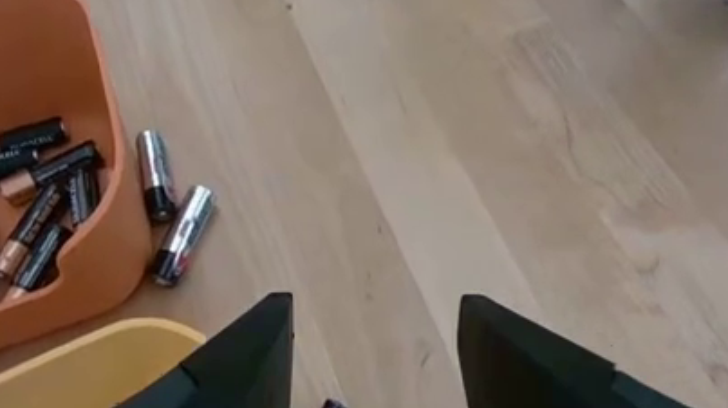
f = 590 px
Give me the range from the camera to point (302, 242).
0.273 m
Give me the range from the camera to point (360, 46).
0.339 m
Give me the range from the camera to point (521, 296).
0.260 m
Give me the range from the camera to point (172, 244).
0.262 m
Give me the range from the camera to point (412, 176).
0.292 m
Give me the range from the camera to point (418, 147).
0.302 m
